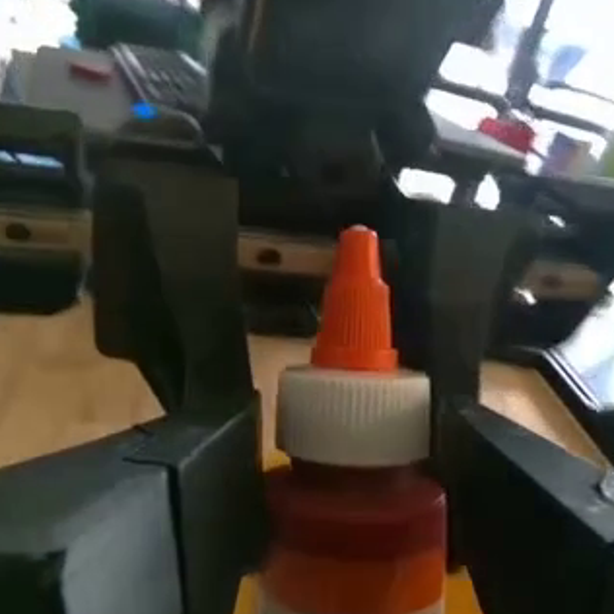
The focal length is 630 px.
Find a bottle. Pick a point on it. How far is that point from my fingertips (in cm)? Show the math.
Where the fingertips would meet: at (360, 416), depth ≈ 10.9 cm
Bottle: at (352, 581), depth ≈ 9.1 cm
Forward = object depth − fingertip depth = 9.1 − 10.9 = -1.8 cm
Right of the fingertips ≈ -0.3 cm
Down from the fingertips ≈ 2.1 cm
Total distance = √(forward² + right² + down²) = √((-1.8)² + (-0.3)² + 2.1²) = 2.8 cm
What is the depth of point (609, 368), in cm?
280.5
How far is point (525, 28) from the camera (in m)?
3.181
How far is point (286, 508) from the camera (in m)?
0.095
